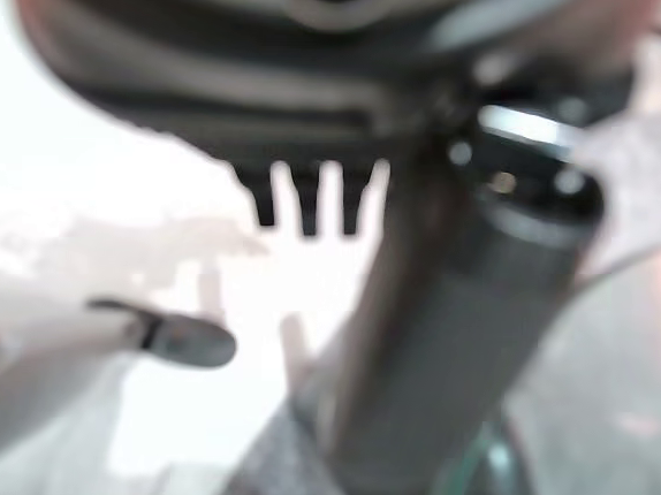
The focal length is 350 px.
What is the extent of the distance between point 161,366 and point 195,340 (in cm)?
6.7

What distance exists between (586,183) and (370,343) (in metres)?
0.042

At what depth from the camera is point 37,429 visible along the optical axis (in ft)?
0.542

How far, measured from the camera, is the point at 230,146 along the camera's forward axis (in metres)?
0.065

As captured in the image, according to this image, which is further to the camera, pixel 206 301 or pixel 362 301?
pixel 206 301

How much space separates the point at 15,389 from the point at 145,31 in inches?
6.80

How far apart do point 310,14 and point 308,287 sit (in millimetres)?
516

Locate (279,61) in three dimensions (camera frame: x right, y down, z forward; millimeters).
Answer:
(-6, -22, 43)

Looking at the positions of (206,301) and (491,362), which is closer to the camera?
(491,362)

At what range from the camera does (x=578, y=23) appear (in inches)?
1.59

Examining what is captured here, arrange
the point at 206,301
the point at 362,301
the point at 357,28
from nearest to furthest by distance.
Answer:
the point at 357,28 < the point at 362,301 < the point at 206,301

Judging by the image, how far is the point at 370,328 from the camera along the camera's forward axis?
6.4 centimetres

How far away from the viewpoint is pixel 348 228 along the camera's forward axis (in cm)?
19.3

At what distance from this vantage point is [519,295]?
0.154 ft

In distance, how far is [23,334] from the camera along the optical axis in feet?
0.518

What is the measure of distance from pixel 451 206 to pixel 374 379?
1.48 inches

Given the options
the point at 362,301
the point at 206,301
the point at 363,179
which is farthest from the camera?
the point at 206,301

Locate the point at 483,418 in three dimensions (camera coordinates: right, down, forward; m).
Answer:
(0.029, 0.033, 0.064)

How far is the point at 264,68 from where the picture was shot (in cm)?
4.4

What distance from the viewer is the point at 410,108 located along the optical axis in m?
0.050

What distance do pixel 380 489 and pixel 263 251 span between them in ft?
1.479

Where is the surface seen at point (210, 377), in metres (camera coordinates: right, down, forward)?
(-0.171, 0.185, 0.489)

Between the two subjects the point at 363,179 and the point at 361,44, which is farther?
the point at 363,179
